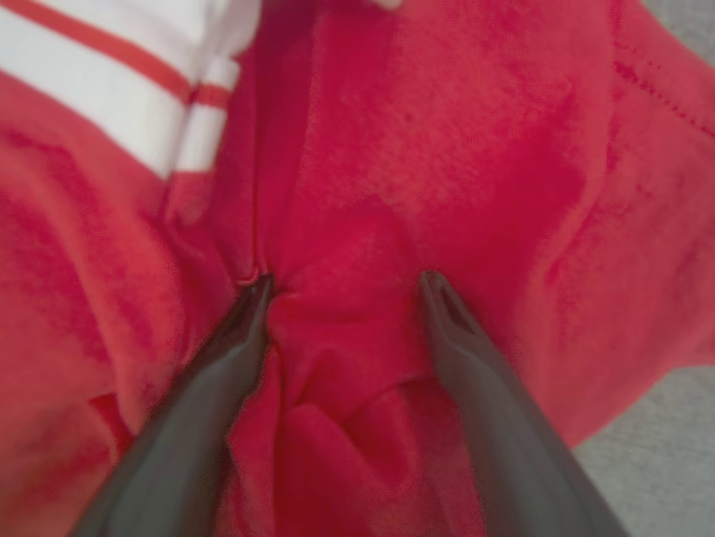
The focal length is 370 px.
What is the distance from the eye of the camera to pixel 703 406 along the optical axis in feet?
0.307

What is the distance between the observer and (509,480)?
0.058 meters

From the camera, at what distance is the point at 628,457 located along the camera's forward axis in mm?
97

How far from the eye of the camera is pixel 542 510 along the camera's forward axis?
5.2 cm
